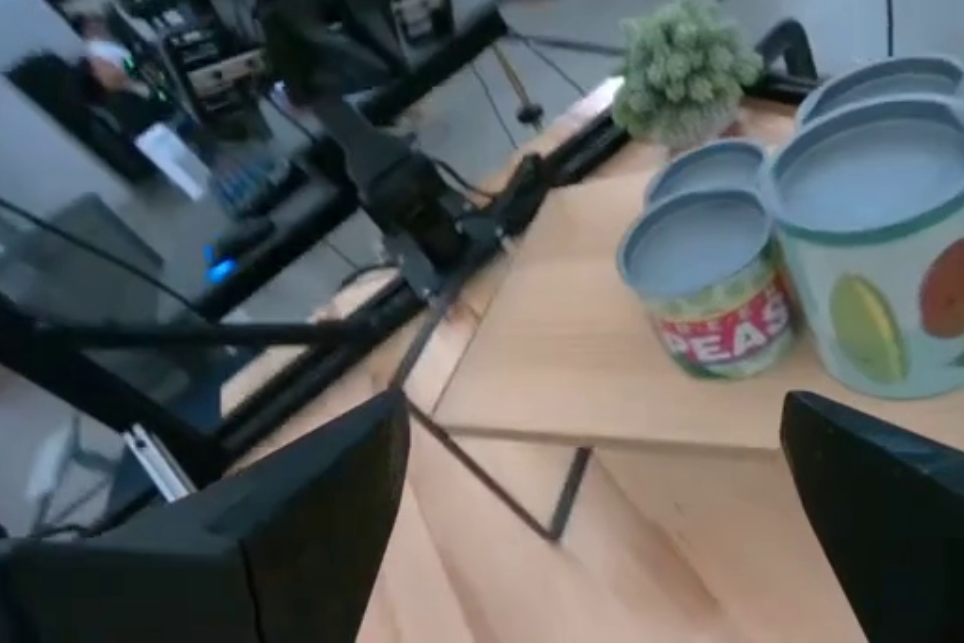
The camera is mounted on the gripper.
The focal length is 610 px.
Find the offset of the cans located at (x=872, y=230) from the fingertip point, expressed in the gripper frame. In centimeters, please.
=> right 8.1, up 1.6, forward 7.2
